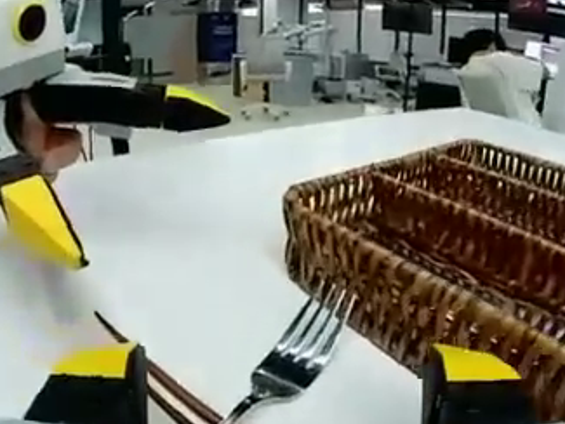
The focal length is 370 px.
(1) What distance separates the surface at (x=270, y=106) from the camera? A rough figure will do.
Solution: The distance from the camera to the surface at (x=270, y=106) is 429cm.
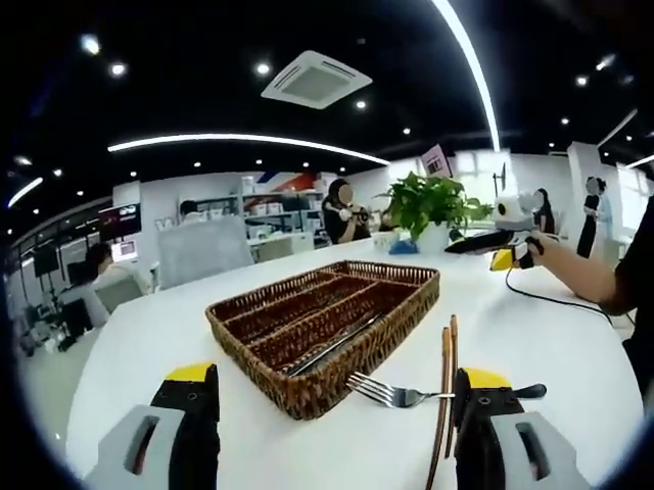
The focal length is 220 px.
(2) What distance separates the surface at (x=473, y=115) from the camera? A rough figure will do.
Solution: The distance from the camera to the surface at (x=473, y=115) is 251cm.
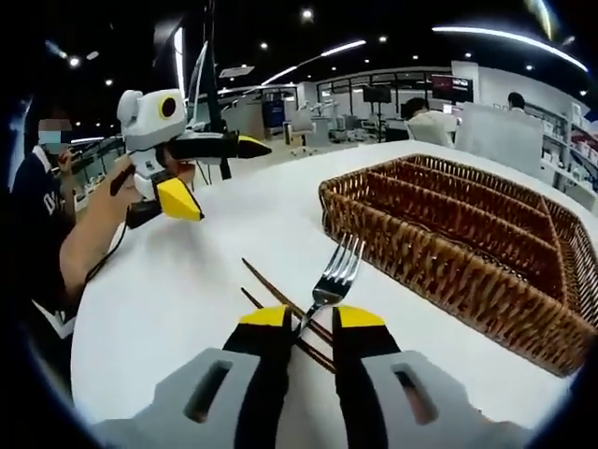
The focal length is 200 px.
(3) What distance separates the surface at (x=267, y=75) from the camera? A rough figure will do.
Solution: The distance from the camera to the surface at (x=267, y=75) is 458cm.
